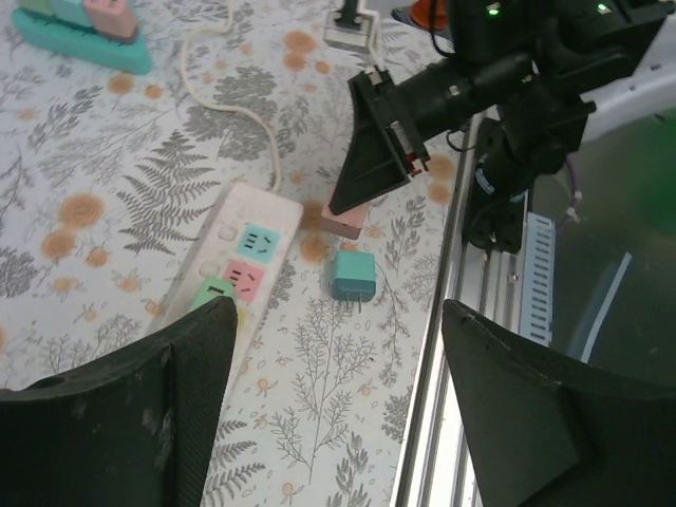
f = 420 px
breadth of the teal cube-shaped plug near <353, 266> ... 4.1 cm
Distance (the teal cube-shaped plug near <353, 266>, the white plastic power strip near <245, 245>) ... 10.7 cm
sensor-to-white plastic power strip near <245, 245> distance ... 39.9 cm
